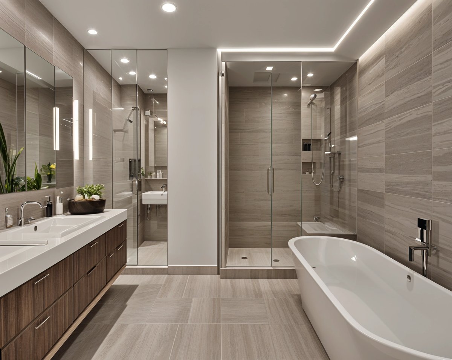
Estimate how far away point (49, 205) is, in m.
2.46
